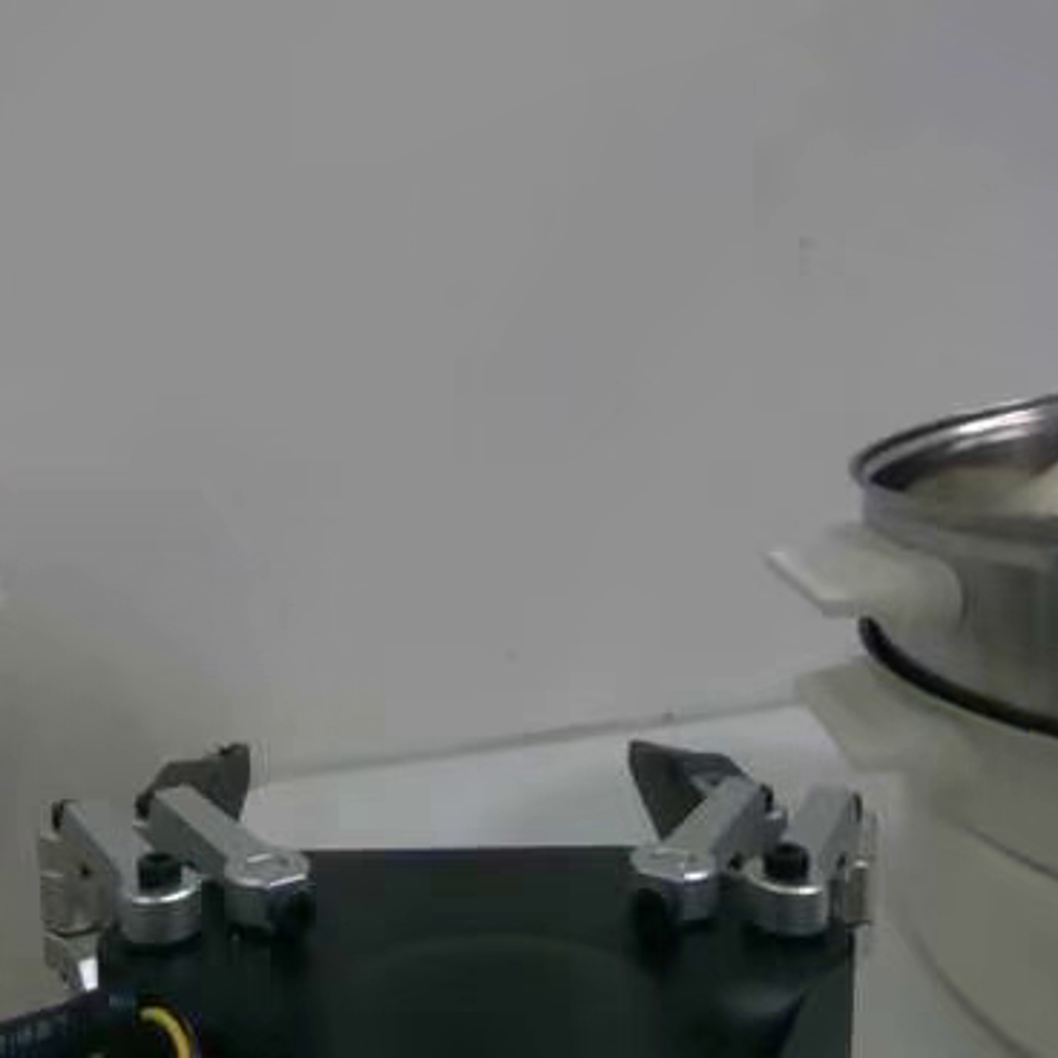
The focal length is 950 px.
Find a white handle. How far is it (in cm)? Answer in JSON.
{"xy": [861, 573], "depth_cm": 34.1}
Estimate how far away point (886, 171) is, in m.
0.610
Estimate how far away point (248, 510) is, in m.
0.694
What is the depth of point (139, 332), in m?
0.671
